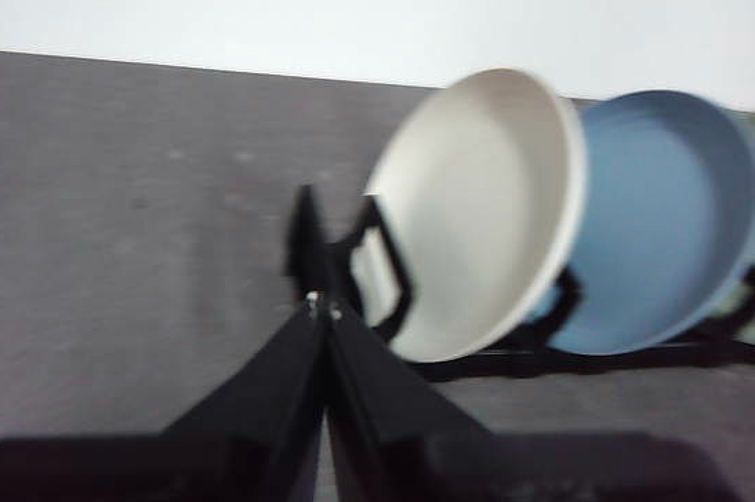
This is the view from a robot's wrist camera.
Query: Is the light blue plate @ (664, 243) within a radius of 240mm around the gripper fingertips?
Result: no
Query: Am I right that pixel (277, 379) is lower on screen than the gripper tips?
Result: yes
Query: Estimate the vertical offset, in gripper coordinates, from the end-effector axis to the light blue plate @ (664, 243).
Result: down: 112mm
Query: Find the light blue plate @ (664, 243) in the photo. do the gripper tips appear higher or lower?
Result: lower
